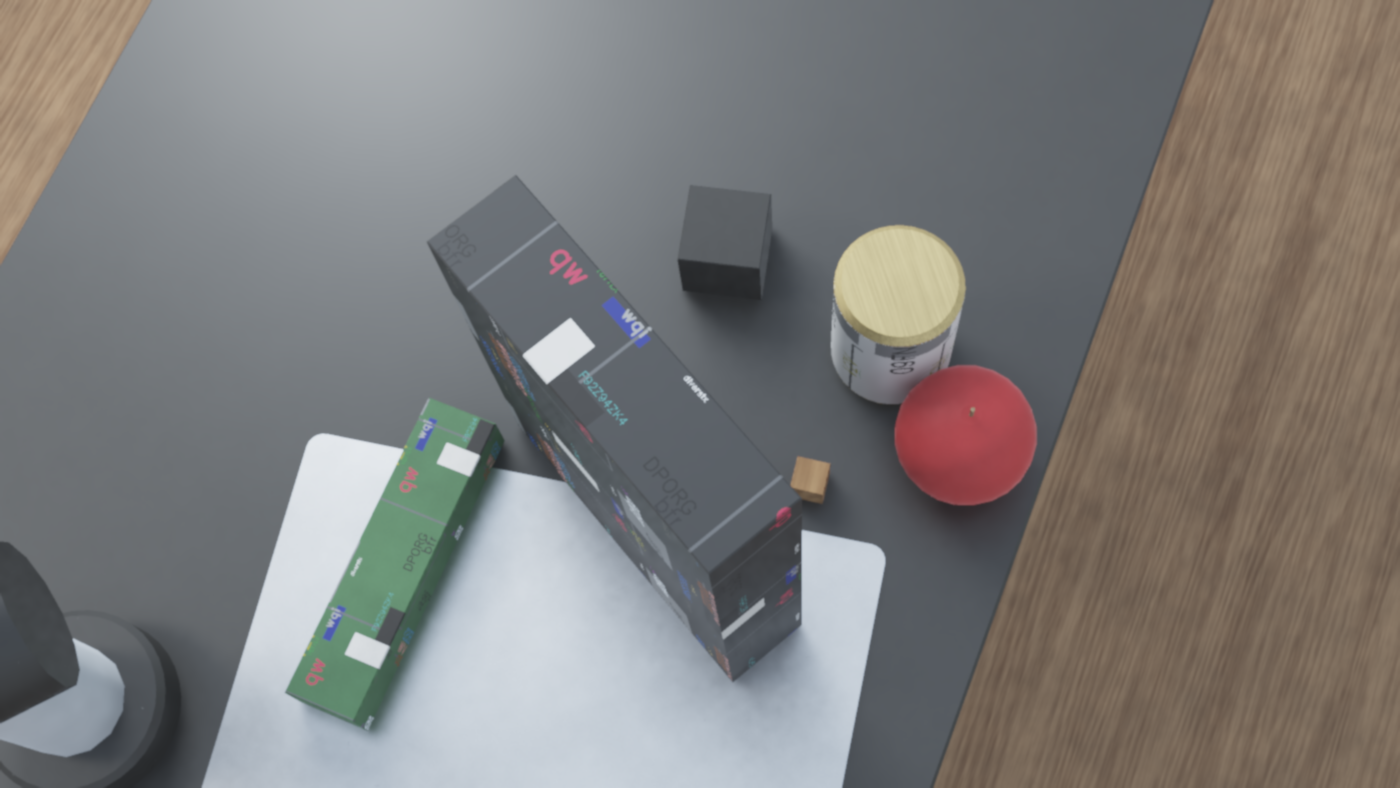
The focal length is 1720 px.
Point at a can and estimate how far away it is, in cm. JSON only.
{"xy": [895, 311], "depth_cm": 96.8}
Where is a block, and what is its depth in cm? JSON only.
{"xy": [810, 479], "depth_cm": 103.2}
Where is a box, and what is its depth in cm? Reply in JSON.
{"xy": [629, 427], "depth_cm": 77.2}
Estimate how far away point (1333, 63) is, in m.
1.978
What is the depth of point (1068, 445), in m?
1.847
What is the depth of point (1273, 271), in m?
1.899
